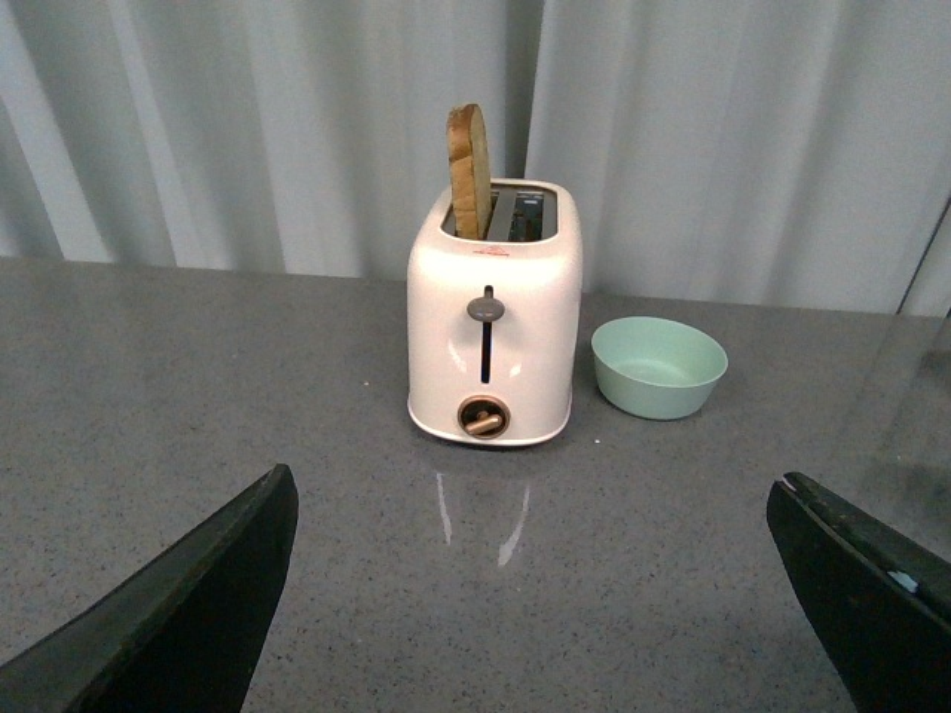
What is the Euclidean distance from the gripper fingertips to the cream toaster at column 494, row 303? Roughly is fine. Answer: 288 millimeters
